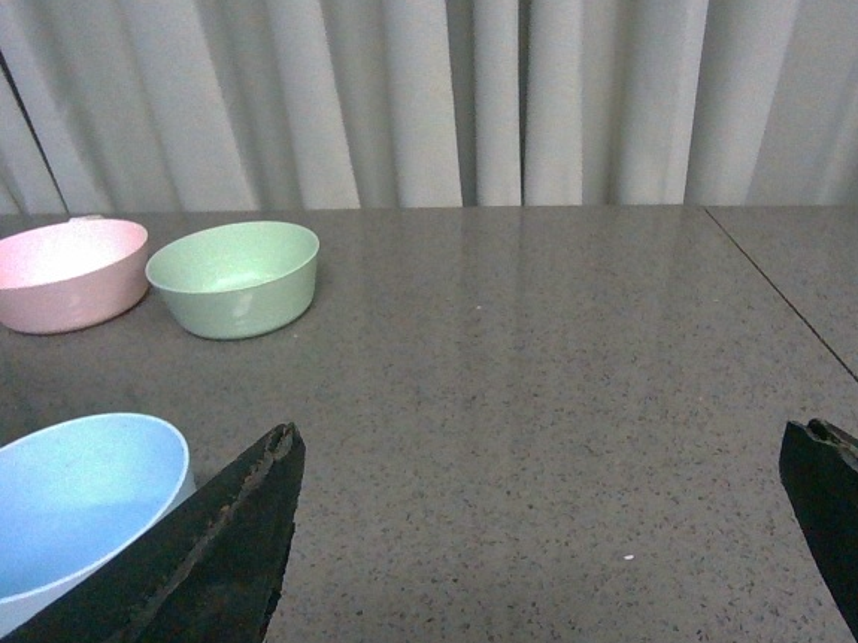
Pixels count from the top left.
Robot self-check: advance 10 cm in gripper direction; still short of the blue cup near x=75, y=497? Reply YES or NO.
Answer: NO
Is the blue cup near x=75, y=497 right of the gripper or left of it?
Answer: left
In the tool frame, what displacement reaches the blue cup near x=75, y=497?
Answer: left 16.1 cm, down 10.6 cm and forward 8.0 cm
